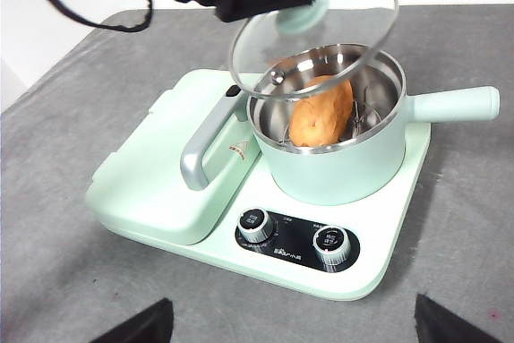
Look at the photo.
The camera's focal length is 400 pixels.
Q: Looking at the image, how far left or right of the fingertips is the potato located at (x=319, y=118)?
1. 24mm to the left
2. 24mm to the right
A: 2. 24mm to the right
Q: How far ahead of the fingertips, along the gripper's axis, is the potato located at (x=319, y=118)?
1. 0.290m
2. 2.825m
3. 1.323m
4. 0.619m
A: 1. 0.290m
